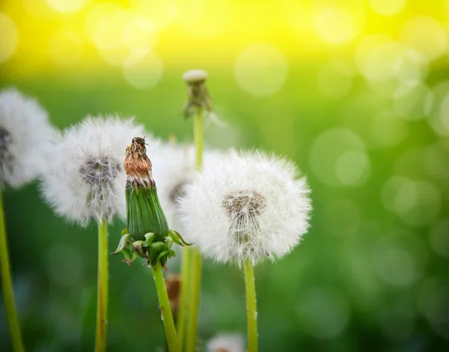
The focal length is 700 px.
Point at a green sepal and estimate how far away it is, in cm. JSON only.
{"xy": [144, 212], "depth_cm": 22.3}
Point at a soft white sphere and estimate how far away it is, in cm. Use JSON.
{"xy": [246, 207], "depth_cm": 24.1}
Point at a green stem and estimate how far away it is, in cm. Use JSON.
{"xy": [198, 138], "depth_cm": 27.5}
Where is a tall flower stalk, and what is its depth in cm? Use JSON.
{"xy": [148, 228], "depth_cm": 22.2}
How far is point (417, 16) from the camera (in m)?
0.368
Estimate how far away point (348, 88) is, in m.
0.395
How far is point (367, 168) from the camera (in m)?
0.393
